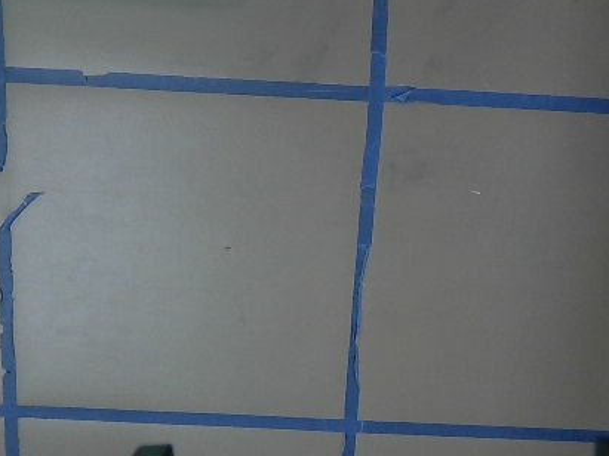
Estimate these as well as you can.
Point (x=605, y=258) — depth (cm)? -> 46
Estimate the camera's range to point (x=52, y=421). Measure in cm. -> 50
Is the gap between the camera and point (x=525, y=104) smaller than 90 cm? Answer yes or no. -> Yes.
Judge whether point (x=431, y=191) lies more than 30 cm away from the camera. Answer yes or no. -> Yes.
depth of point (x=163, y=179)
Measure in cm. -> 46
What's the distance from my viewpoint to point (x=529, y=163) (cm)? -> 45
